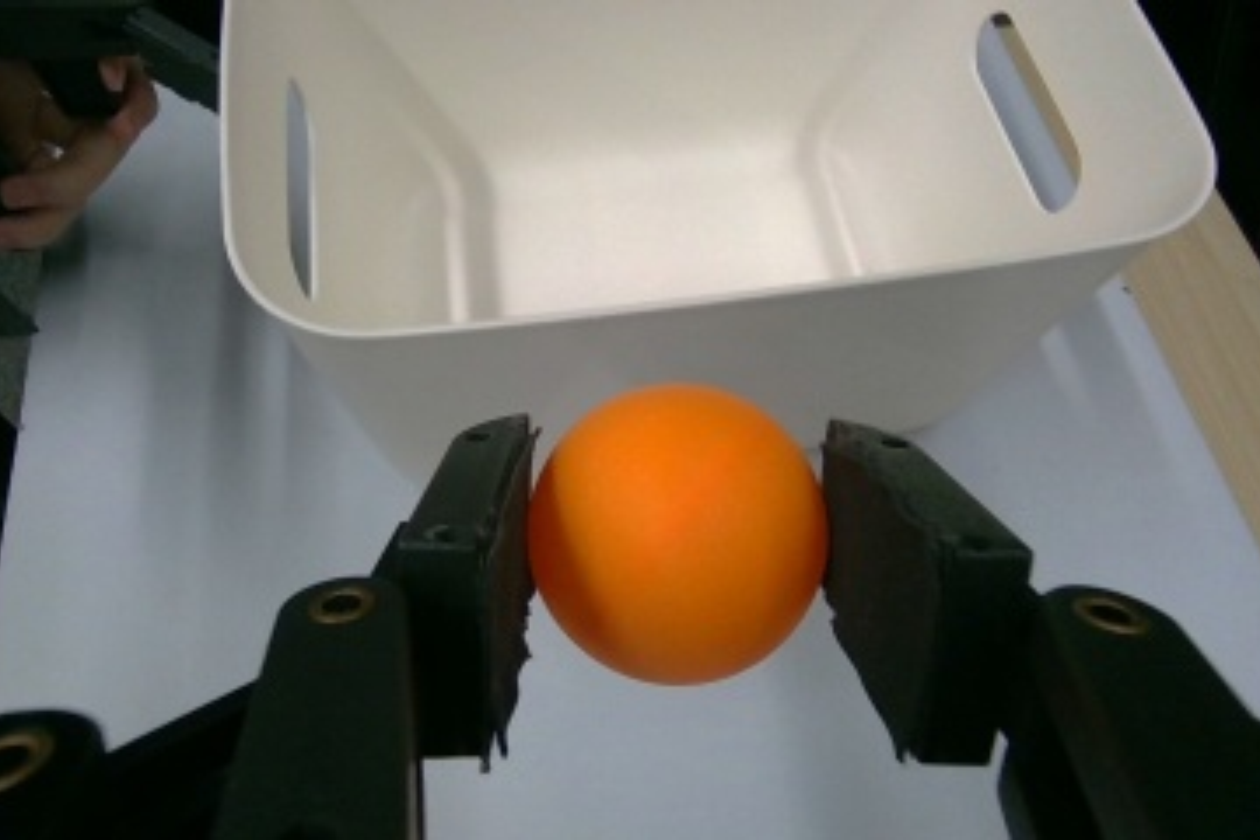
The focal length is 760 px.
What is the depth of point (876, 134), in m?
0.352
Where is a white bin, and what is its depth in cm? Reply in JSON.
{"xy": [635, 194], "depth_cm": 37.2}
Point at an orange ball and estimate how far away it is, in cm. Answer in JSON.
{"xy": [677, 502], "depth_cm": 8.5}
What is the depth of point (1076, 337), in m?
0.354
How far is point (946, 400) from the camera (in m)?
0.284
